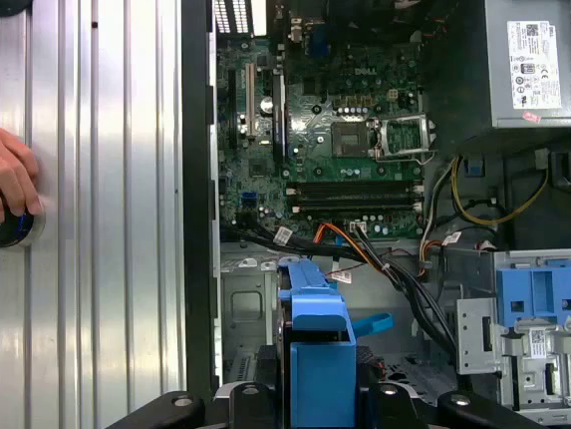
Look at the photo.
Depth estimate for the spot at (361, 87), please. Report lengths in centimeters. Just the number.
47.5
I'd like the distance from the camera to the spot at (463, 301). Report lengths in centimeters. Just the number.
32.1
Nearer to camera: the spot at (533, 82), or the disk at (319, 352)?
disk at (319, 352)
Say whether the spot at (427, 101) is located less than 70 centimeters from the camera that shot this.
Yes
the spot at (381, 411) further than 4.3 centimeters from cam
Yes
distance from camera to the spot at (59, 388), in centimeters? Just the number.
46.5
